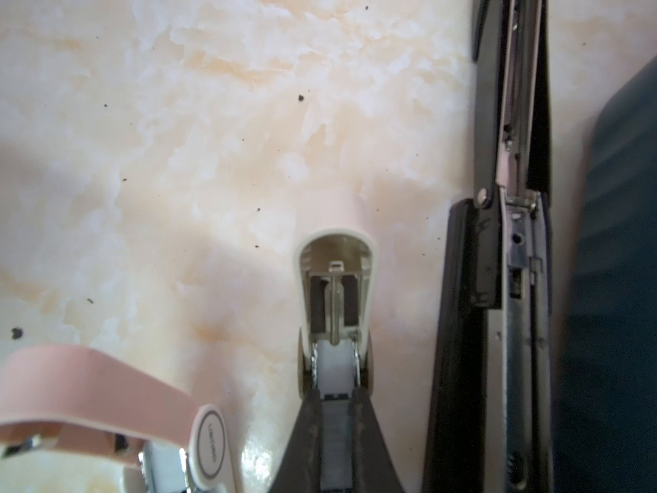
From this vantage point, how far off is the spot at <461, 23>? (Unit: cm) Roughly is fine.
15
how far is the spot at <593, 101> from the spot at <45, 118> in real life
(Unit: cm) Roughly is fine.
29
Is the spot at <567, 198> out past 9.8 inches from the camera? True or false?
False
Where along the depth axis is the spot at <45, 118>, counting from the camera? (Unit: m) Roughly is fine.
0.16
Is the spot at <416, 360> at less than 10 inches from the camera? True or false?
True
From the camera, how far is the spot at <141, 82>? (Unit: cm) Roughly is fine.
16
